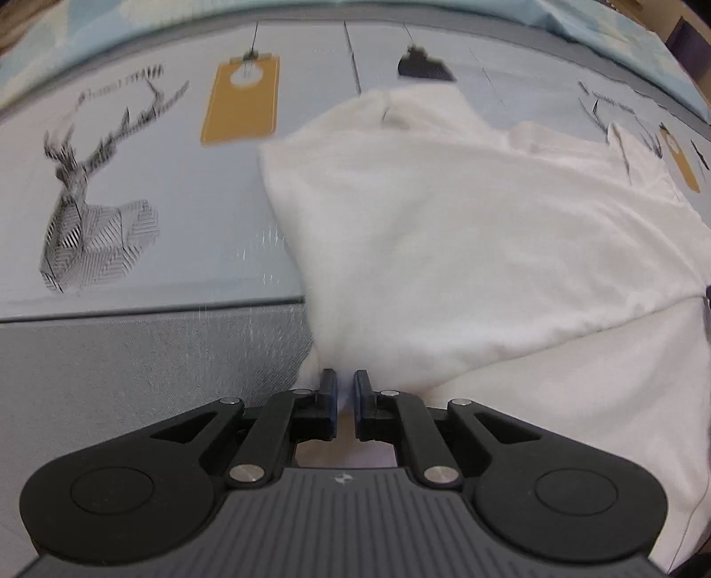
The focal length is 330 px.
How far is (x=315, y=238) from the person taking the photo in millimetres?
172

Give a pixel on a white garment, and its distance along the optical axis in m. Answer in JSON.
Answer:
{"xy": [444, 231], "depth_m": 0.178}

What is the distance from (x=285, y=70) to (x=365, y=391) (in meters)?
0.28

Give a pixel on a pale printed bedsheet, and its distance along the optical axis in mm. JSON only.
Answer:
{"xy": [177, 222], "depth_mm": 196}

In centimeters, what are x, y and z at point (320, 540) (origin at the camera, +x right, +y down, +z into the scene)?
(-0.4, 4.0, 4.3)

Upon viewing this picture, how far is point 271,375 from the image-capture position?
0.572 ft

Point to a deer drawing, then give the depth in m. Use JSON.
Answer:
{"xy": [72, 230], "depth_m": 0.191}

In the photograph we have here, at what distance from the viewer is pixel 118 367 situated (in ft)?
0.55

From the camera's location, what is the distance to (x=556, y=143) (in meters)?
0.24

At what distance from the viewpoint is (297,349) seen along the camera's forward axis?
0.588ft

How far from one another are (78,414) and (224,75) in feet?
0.98

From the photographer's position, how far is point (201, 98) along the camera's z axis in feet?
0.75

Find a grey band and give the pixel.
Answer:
(133, 364)

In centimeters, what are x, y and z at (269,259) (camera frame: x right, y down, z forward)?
(-4.6, -2.3, 19.2)

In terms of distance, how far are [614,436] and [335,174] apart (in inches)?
10.28

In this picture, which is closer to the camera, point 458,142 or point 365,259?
point 365,259

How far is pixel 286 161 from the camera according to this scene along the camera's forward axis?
191 millimetres

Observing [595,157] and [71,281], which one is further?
[595,157]

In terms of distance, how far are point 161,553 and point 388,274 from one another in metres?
0.15

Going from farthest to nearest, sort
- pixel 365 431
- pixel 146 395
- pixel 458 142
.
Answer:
pixel 458 142 → pixel 146 395 → pixel 365 431

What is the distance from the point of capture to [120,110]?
0.737ft
